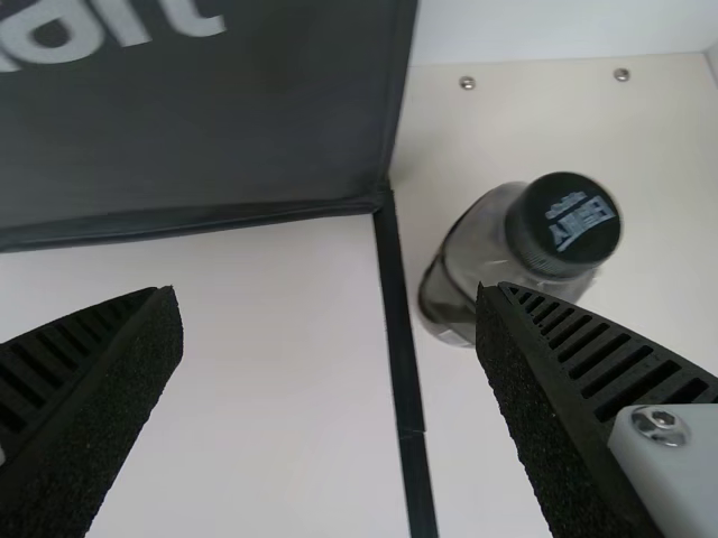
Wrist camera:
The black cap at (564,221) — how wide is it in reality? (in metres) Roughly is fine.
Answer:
0.04
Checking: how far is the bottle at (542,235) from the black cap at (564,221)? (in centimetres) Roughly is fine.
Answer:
1
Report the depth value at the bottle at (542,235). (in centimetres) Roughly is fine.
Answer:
16
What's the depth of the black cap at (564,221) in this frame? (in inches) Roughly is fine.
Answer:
6
